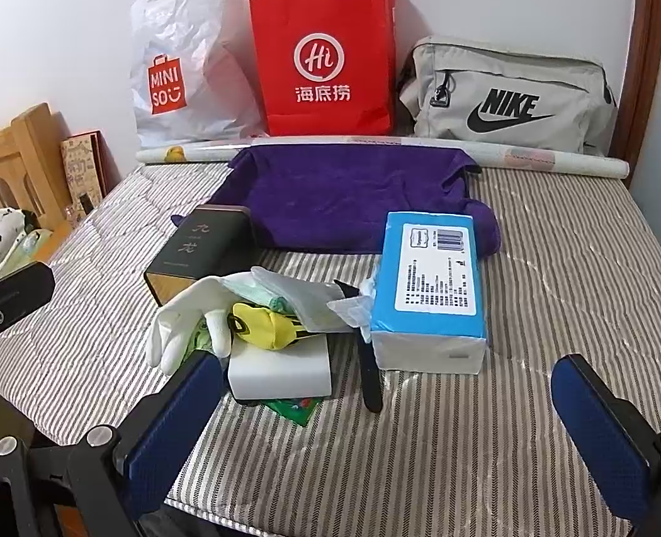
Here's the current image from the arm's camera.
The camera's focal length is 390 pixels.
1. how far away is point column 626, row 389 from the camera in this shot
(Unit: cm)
26.4 cm.
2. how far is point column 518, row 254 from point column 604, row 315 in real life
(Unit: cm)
12.5 cm.
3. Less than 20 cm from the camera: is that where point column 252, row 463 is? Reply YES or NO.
NO.
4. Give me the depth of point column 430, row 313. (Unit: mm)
290 mm.
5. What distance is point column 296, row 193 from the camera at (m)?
0.541 m.
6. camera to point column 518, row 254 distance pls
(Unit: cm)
41.1 cm.
